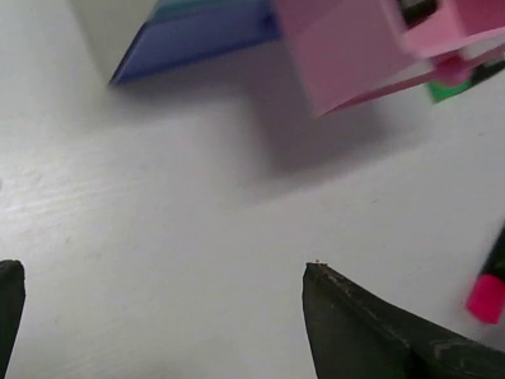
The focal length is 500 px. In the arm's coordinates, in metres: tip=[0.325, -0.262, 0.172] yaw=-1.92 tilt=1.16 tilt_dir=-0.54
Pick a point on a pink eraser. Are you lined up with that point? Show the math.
Pink eraser: pixel (486, 302)
Going straight down, the gripper lands at: (62, 303)
Offset right in the picture ≈ 0.336 m
Offset up in the picture ≈ 0.010 m
Picture right, in the arm's axes = (cos(yaw), sin(yaw)) = (cos(-1.92), sin(-1.92)) = (-0.342, -0.940)
Picture up, in the arm's axes = (-sin(yaw), cos(yaw)) = (0.940, -0.342)
Move = offset right × picture right + offset up × picture up = 0.336 × (-0.342, -0.940) + 0.010 × (0.940, -0.342) = (-0.106, -0.319) m
New position = tip + move = (0.325, -0.262) + (-0.106, -0.319) = (0.219, -0.581) m
Length of the move = √((-0.106)² + (-0.319)²) = 0.336 m
Lined up (within 0.02 m)? 0.336 ≥ 0.02, so no
